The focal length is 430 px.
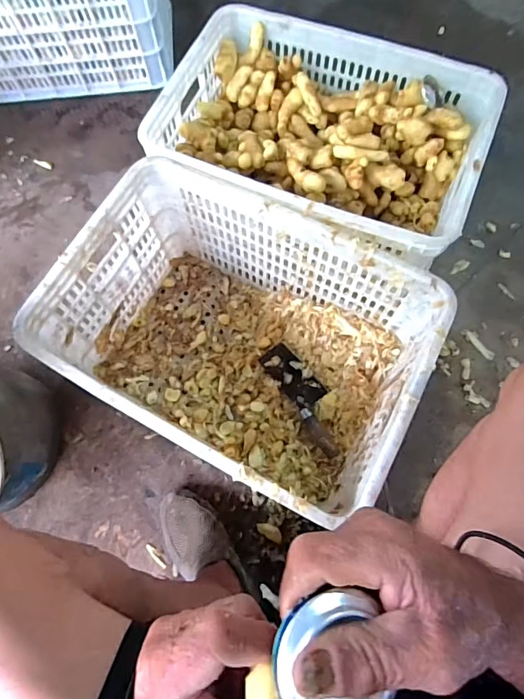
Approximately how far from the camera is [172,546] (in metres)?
0.73

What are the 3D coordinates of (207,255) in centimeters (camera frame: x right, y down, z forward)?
(-11.2, -19.6, 87.7)

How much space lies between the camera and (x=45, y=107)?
3.613 feet

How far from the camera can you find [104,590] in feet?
1.62

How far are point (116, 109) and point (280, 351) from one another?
83.5 centimetres

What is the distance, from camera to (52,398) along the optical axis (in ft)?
2.70

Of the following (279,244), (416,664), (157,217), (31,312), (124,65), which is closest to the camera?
(416,664)

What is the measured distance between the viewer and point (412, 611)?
21.2cm

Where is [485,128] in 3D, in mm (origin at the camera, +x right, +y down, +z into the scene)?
(358, -355, 684)

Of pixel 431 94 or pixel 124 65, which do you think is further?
pixel 124 65

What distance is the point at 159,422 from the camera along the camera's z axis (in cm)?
53.9

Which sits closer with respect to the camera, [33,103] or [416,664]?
[416,664]

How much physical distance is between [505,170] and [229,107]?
65.9 centimetres

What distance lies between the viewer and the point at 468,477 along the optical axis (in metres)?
0.47

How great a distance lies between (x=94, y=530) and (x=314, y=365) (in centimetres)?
49.5

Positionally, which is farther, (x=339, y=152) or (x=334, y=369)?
(x=334, y=369)

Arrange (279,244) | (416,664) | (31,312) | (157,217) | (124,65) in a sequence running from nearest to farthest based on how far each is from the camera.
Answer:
(416,664) → (31,312) → (279,244) → (157,217) → (124,65)

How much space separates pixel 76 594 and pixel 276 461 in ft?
1.30

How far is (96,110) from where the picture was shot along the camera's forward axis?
1.12 m

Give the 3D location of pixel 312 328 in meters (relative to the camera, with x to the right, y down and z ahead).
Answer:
(0.095, -0.039, 0.809)

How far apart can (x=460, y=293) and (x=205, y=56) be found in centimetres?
67.9

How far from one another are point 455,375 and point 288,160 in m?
0.51

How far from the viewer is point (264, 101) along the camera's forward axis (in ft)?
2.71
